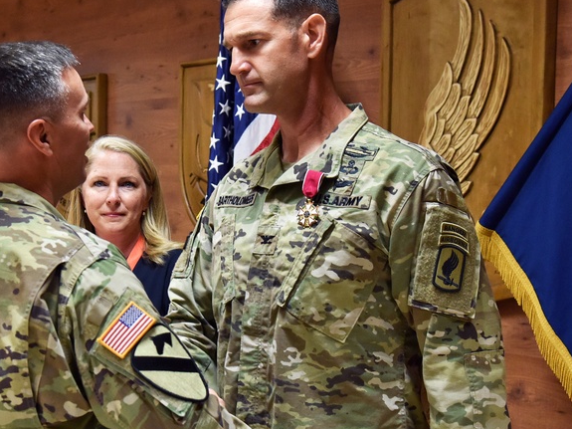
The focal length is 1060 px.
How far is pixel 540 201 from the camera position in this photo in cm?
256

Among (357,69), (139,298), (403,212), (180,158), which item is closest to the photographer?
(139,298)

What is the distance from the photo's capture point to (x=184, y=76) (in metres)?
4.18

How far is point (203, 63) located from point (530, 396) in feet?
6.18

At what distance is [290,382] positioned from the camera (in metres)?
1.78

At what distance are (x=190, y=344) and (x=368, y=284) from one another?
380 mm

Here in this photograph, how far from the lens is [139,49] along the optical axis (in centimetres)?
446

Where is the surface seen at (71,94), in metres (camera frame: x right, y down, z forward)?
(-0.32, -0.18, 1.56)

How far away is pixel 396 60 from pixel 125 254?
1.05m

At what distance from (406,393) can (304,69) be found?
594 millimetres

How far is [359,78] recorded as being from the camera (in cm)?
346

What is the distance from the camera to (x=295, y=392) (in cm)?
178

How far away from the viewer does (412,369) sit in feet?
5.86

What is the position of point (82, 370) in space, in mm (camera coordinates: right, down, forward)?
(-277, 213, 1420)

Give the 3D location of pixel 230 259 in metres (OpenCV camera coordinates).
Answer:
(-0.10, 0.08, 1.91)

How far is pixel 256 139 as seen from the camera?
137 inches

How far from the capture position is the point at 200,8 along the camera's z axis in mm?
4146

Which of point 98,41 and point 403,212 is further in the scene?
point 98,41

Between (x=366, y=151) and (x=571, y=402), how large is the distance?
1.23 metres

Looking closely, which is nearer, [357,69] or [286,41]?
[286,41]

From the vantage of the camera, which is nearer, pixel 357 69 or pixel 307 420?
pixel 307 420

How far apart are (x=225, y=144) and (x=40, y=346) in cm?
224

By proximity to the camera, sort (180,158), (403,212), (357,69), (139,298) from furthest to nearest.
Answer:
(180,158) → (357,69) → (403,212) → (139,298)
